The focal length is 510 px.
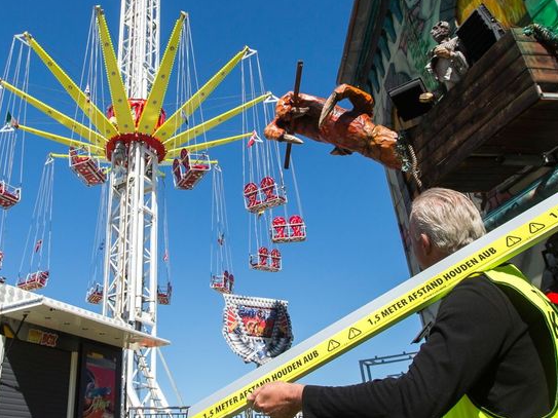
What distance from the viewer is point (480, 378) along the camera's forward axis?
169 cm

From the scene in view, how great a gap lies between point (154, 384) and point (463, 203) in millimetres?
16728

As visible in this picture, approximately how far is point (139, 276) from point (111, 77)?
753 centimetres

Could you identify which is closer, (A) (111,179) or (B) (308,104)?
(B) (308,104)

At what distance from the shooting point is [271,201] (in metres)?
25.7

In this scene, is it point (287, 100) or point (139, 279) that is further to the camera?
point (139, 279)

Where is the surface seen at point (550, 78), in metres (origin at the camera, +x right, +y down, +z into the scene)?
(3.21, -1.54, 6.35)

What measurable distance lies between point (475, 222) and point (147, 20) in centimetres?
2479

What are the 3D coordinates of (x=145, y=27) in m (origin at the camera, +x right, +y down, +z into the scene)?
(-6.22, -8.37, 23.62)

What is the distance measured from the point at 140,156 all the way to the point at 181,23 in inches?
218

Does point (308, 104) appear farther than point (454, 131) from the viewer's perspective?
Yes

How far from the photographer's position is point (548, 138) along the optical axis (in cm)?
712

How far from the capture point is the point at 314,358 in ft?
6.21

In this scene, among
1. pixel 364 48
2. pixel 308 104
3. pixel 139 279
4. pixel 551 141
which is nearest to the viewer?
pixel 551 141

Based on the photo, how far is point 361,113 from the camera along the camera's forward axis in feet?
28.9

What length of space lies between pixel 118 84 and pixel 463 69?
586 inches

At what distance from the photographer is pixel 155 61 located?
24.0 m

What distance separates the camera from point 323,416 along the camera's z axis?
1.57 meters

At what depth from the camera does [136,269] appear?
18479 millimetres

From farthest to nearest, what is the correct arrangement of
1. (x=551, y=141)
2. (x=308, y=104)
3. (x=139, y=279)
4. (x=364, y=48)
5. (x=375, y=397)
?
(x=139, y=279) → (x=364, y=48) → (x=308, y=104) → (x=551, y=141) → (x=375, y=397)

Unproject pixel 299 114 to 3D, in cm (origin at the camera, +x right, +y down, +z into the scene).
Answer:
(33, -162, 891)

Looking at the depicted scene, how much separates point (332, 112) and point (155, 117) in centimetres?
1372

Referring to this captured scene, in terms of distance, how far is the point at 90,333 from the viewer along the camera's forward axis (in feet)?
23.9
